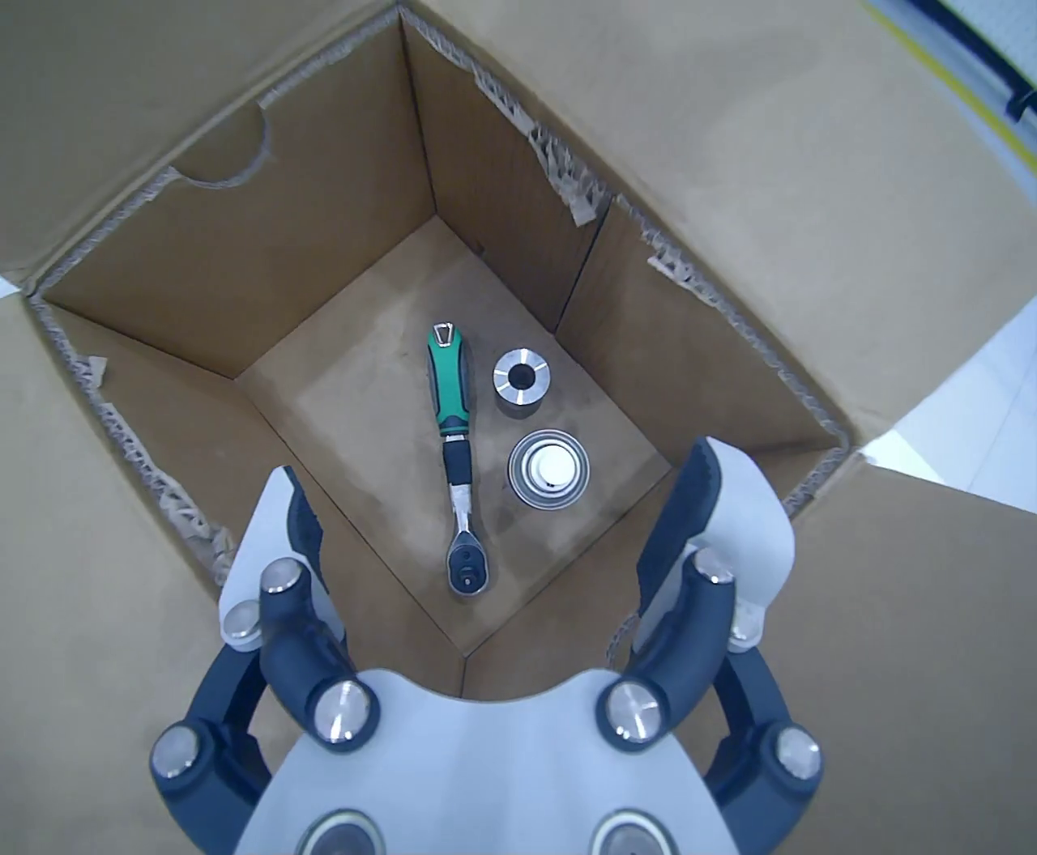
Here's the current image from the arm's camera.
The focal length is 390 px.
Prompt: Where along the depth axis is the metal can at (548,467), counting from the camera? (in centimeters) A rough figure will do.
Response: approximately 20 cm

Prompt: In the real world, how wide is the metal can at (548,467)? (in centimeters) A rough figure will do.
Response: approximately 4 cm

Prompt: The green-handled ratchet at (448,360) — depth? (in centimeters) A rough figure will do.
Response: approximately 29 cm

